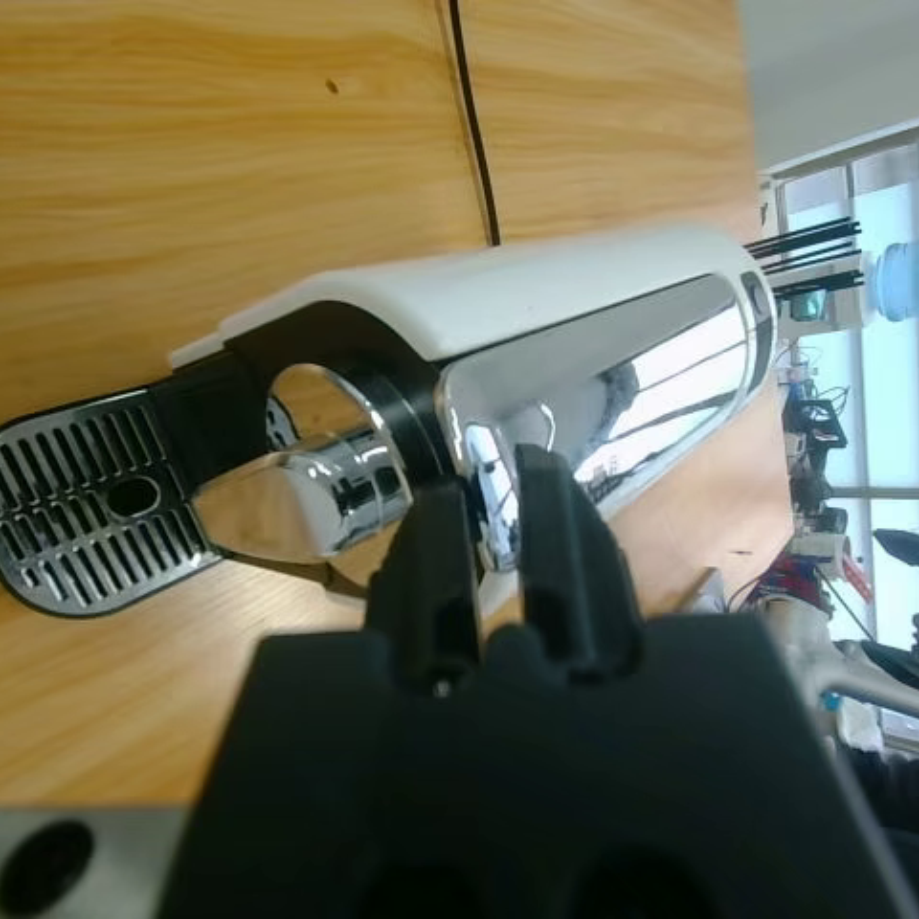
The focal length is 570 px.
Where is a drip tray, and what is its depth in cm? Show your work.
Position in the image: (81, 515)
Endpoints: (39, 415), (123, 606)
Size in pixels = sqrt((123 - 39)^2 + (606 - 415)^2) = 209 px
Actual size ≈ 8.3 cm
Depth = focal length * actual size / size in pixels = 570 * 8.3 / 209 = 22.6 cm
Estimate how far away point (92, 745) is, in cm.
25.7
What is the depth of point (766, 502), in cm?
91.5
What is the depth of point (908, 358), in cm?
307.1
